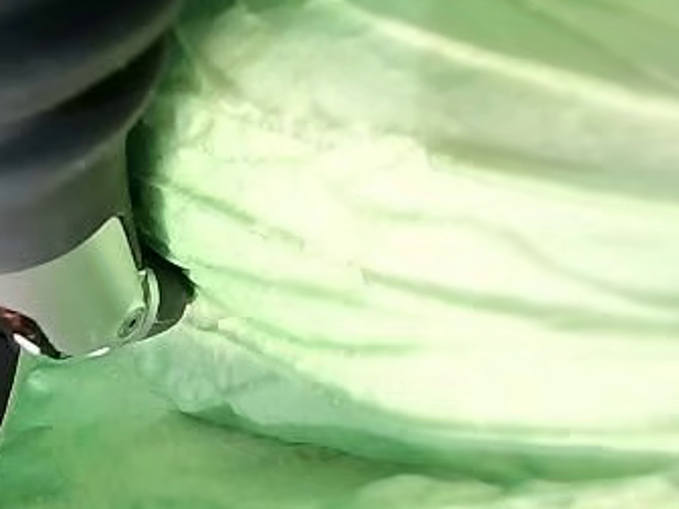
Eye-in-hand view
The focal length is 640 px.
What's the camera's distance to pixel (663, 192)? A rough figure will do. Around 3 in
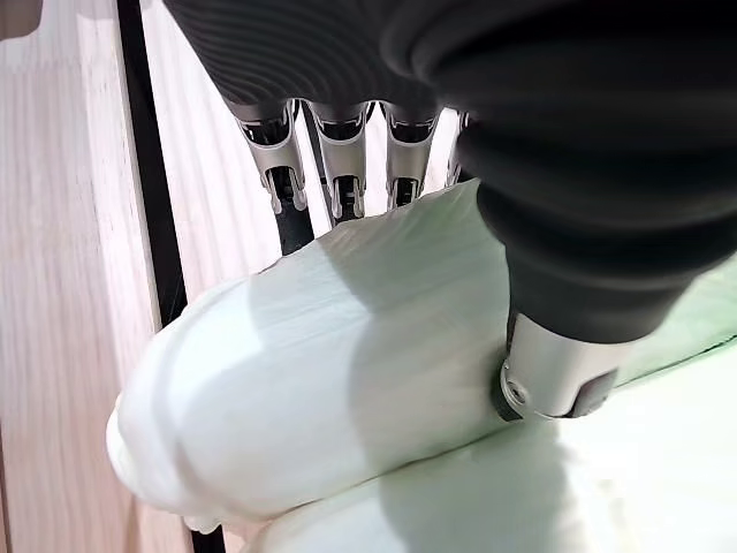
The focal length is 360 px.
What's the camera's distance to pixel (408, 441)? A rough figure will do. Around 4 in
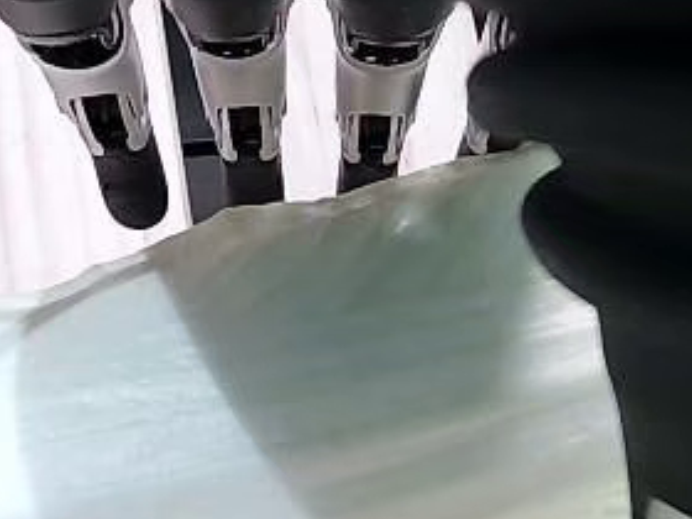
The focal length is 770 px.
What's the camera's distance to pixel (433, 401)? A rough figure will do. Around 4 in
